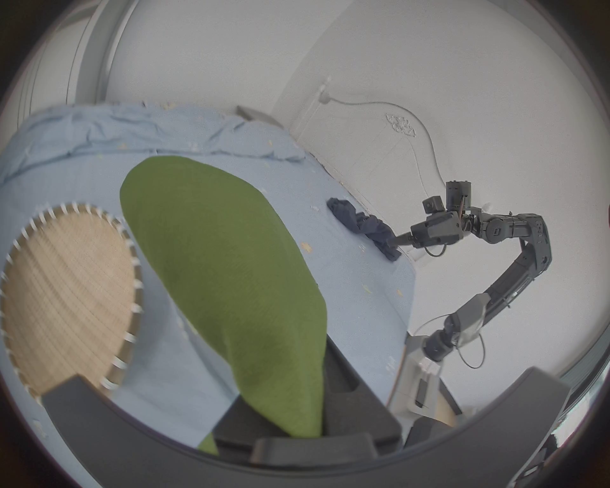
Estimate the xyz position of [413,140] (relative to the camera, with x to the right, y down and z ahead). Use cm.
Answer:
(63.5, -61.1, 75.8)

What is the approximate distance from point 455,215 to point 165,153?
723 millimetres

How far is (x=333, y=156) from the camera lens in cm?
110.5

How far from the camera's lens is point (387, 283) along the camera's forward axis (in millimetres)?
593

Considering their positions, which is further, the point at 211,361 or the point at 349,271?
the point at 349,271

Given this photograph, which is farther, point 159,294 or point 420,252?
point 420,252

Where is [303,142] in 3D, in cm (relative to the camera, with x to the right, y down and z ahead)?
(-0.8, -83.7, 122.4)

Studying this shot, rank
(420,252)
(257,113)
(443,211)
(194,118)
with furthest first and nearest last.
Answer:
1. (257,113)
2. (420,252)
3. (194,118)
4. (443,211)

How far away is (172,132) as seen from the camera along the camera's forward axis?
374mm

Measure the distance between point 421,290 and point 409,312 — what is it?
0.510 meters

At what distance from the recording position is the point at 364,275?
535 millimetres

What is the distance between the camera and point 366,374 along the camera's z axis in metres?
0.293

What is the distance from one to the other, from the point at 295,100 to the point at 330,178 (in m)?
0.962

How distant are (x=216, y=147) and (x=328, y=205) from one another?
1.661 ft

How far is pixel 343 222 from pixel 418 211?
1.784 feet

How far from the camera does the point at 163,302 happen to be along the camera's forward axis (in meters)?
0.189

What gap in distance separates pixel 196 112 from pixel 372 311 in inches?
38.86

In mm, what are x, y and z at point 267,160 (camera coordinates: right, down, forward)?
(-172, -387, 699)

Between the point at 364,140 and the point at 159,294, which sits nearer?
the point at 159,294

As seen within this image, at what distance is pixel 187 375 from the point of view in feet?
0.499

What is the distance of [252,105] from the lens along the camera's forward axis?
4.105ft

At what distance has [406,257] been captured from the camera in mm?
914

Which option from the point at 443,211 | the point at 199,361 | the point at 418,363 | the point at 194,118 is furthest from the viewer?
the point at 194,118
